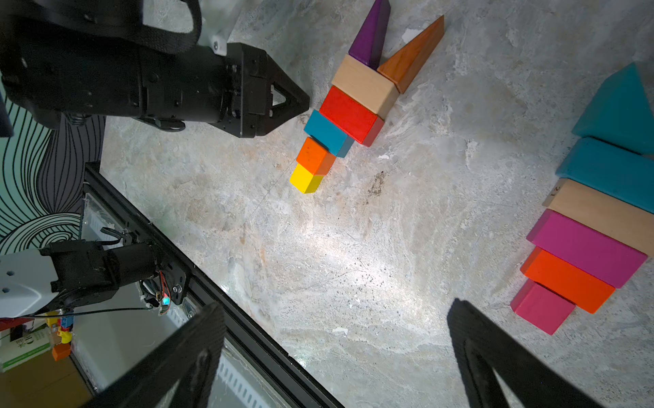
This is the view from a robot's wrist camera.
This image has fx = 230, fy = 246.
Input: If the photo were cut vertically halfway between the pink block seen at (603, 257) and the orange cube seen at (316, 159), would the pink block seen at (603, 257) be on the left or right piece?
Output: right
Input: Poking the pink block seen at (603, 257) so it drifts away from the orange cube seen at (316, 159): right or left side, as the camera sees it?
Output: left
